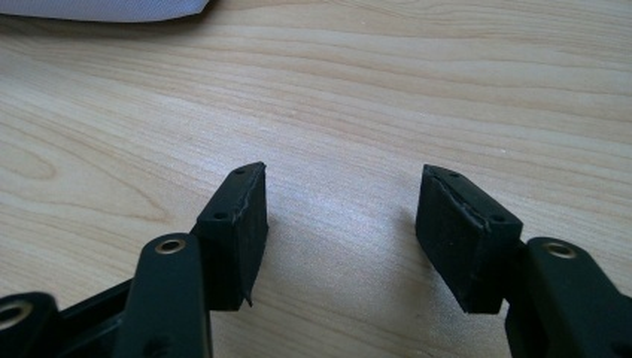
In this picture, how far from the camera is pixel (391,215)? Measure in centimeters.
Looking through the camera, pixel (391,215) is about 11.1 centimeters away.
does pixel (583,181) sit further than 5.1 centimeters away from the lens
yes
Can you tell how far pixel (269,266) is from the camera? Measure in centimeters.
Pixel (269,266) appears at a camera distance of 10.2 centimeters.
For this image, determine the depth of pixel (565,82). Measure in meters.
The camera sees pixel (565,82) at a depth of 0.142 meters.
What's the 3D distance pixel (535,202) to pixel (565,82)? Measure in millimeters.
The segment joining pixel (535,202) and pixel (565,82) has a length of 67 millimeters.
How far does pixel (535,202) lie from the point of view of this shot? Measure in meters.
Measured from the camera, pixel (535,202) is 0.114 meters away.
